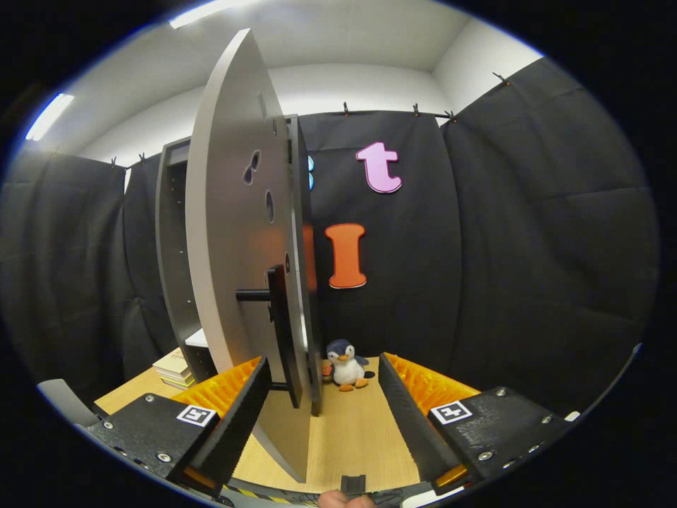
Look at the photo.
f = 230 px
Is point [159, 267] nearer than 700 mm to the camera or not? yep
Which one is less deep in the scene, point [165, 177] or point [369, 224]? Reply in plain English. Point [165, 177] is closer to the camera.
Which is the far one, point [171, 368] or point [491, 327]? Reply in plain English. Point [491, 327] sits farther back.
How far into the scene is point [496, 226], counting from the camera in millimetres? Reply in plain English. Maybe 749 mm.
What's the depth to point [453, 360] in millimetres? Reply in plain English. About 846 mm.
